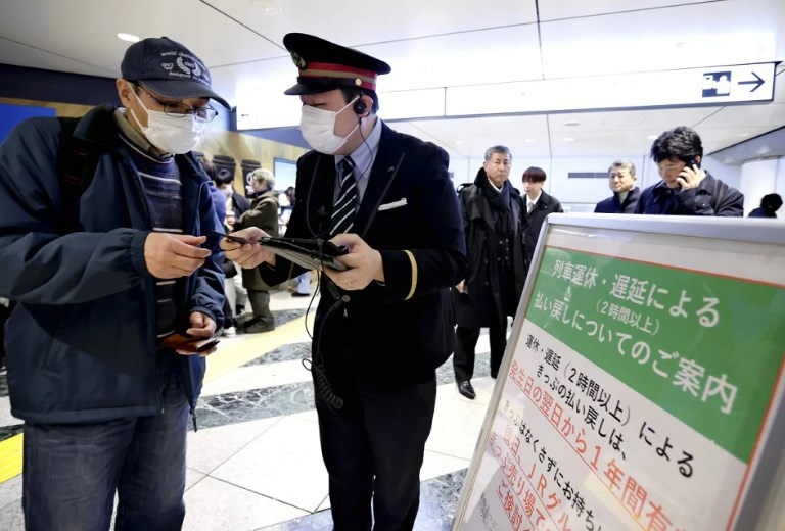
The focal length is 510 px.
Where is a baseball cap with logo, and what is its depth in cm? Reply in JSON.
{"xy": [169, 69], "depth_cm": 112.2}
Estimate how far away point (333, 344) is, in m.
1.21
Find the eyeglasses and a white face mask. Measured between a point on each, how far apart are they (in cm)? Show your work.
Eyeglasses: at (182, 108), depth ≈ 118.1 cm
White face mask: at (171, 130), depth ≈ 115.7 cm
Gap across the image ≈ 5.8 cm
Depth gap = 118.1 - 115.7 = 2.4 cm
Distance = √(gap across the image² + depth gap²) = √(5.8² + 2.4²) = 6.3 cm
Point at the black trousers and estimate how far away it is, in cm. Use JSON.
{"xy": [375, 453], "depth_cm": 119.2}
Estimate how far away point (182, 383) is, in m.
1.22
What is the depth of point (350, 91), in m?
1.16
